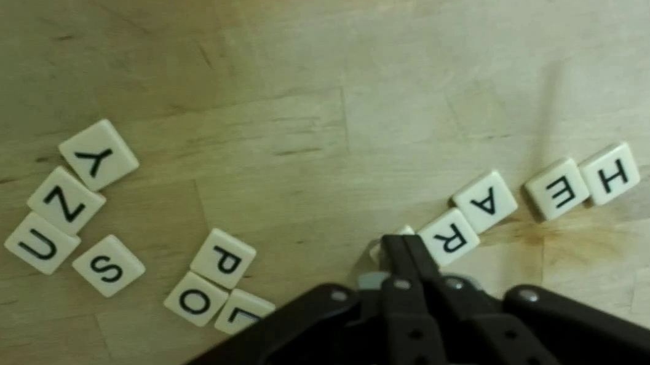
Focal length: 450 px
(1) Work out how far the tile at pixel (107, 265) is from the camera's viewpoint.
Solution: 0.17 metres
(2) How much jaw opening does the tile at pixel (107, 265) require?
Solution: 0.02 metres
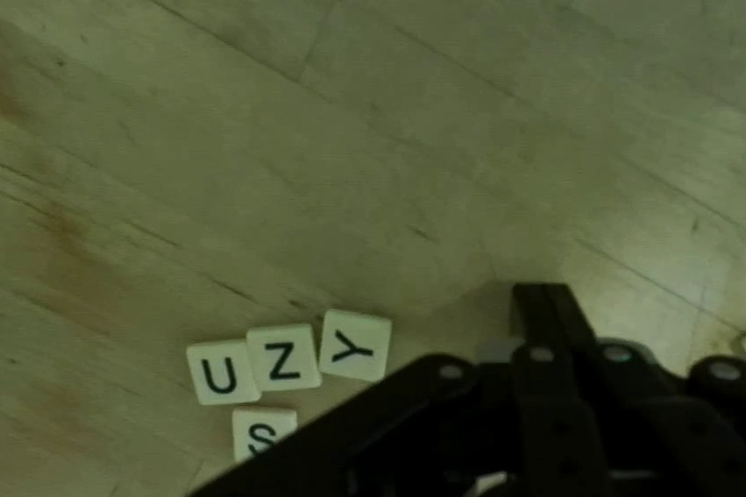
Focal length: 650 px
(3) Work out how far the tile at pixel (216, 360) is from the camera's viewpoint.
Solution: 0.19 metres
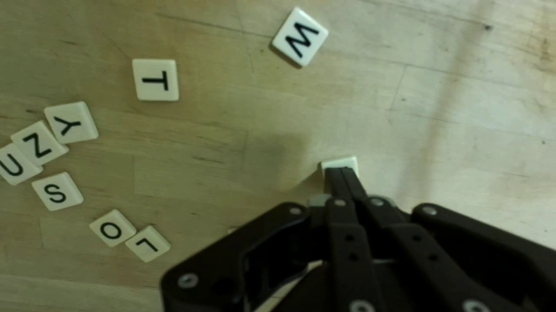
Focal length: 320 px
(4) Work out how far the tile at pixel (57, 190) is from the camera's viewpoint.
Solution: 0.17 metres
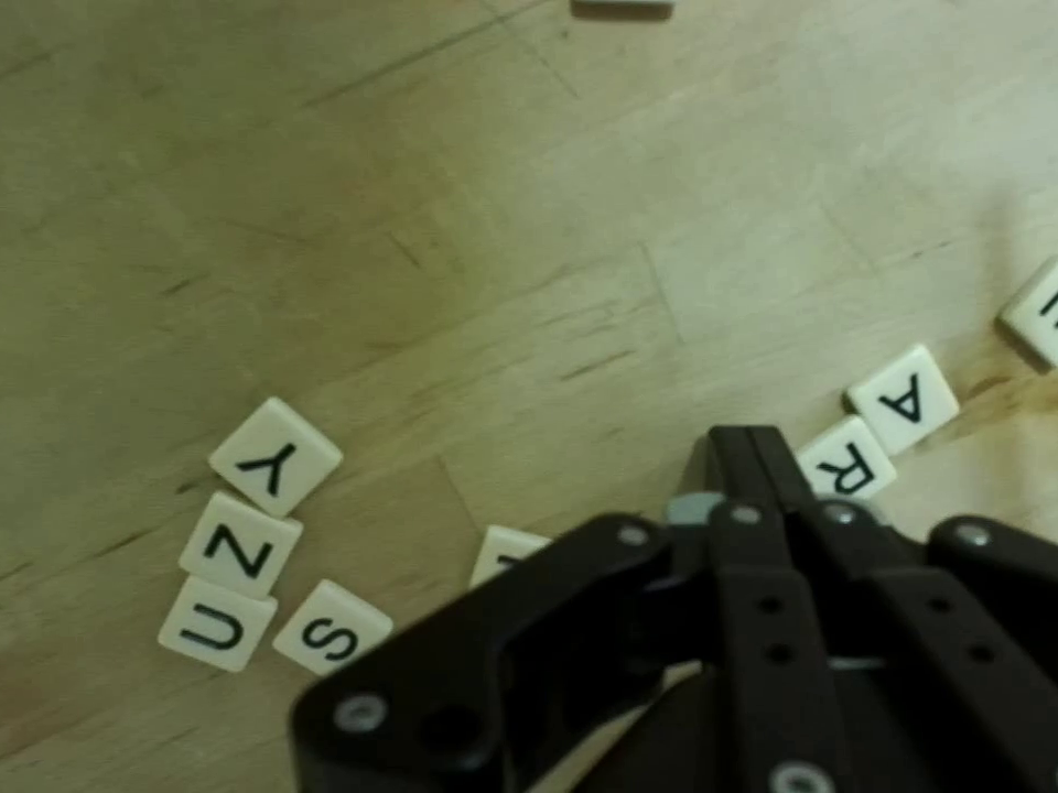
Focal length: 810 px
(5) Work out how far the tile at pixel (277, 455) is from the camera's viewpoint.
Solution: 0.16 metres
